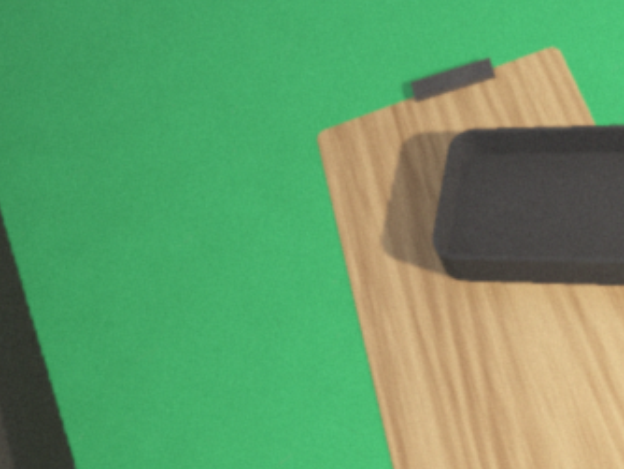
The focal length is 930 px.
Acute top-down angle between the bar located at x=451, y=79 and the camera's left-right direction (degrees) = 6
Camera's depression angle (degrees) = 52
